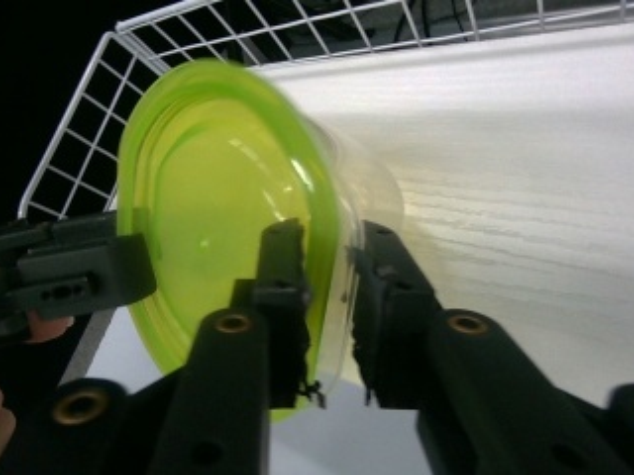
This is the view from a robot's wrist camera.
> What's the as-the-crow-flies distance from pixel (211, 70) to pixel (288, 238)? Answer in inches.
~2.8 inches
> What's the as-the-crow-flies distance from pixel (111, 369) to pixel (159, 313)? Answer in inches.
~15.4 inches
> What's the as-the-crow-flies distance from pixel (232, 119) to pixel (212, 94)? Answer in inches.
~0.5 inches
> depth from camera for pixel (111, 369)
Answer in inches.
~19.9 inches
